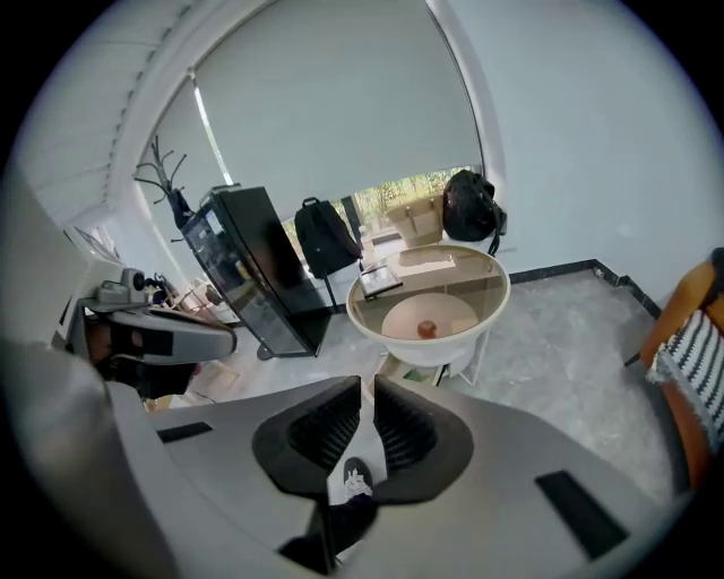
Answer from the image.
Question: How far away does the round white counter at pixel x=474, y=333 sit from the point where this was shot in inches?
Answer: 16.2 inches

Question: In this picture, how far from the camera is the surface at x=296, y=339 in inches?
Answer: 41.5 inches

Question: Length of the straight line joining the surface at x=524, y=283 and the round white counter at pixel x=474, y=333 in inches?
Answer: 44.0 inches

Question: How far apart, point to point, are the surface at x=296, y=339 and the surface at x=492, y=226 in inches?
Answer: 54.8 inches

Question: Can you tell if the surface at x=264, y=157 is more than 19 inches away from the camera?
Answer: Yes

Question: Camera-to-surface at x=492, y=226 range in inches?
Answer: 32.6 inches

